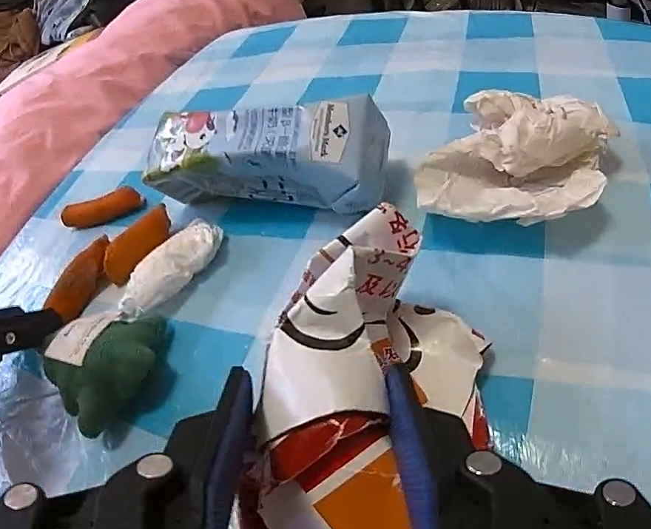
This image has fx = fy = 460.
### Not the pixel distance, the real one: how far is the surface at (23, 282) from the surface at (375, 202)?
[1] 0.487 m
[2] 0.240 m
2

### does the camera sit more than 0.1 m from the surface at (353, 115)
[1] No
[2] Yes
2

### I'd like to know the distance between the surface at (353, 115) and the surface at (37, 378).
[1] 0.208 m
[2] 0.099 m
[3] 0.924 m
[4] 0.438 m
1

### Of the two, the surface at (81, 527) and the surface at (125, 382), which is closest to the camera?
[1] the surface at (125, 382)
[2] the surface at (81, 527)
2

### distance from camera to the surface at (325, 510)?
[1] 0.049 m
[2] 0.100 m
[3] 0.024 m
2

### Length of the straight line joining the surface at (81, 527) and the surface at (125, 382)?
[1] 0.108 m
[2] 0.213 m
1

